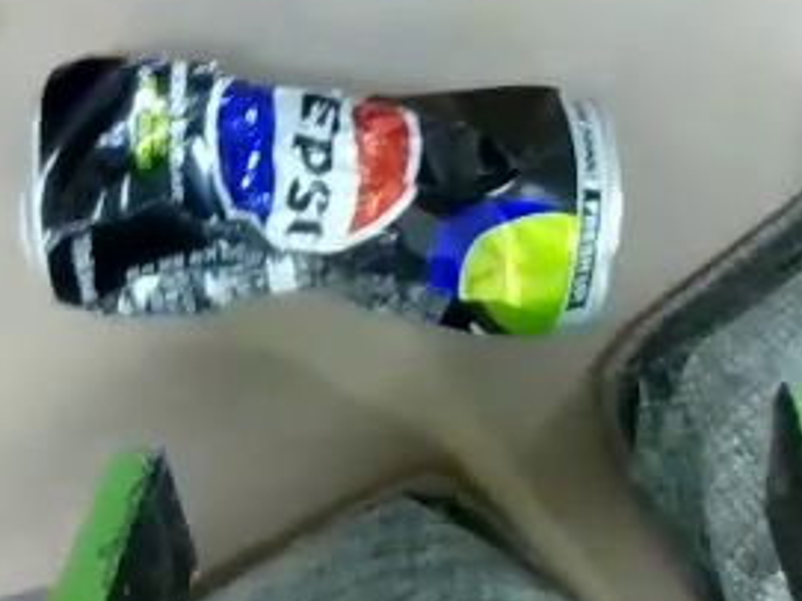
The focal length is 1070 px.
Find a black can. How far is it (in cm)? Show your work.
Pixel: (327, 199)
Endpoints: (32, 180), (620, 211)
Apparent span = √((620 - 32)² + (211 - 180)²) = 589 px
True span ≈ 12.5 cm
Distance from the camera = focal length · true span / apparent span = 1070 · 12.5 / 589 = 22.7 cm
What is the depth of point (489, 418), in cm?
27.8
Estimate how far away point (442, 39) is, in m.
0.270
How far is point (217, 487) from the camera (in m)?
0.289
